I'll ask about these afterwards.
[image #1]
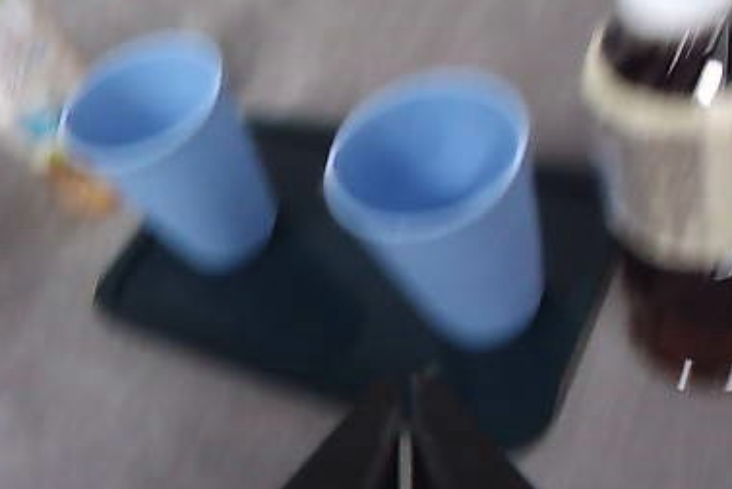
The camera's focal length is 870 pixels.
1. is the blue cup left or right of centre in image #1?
Left.
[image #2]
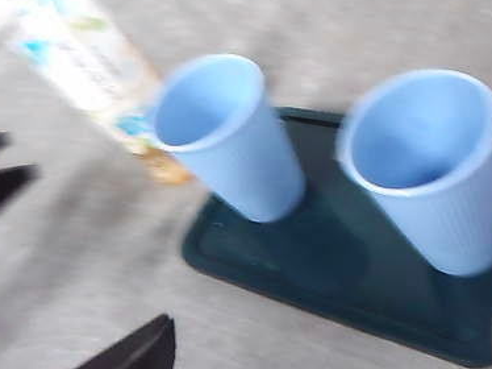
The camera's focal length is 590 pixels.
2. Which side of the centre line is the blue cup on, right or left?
Right.
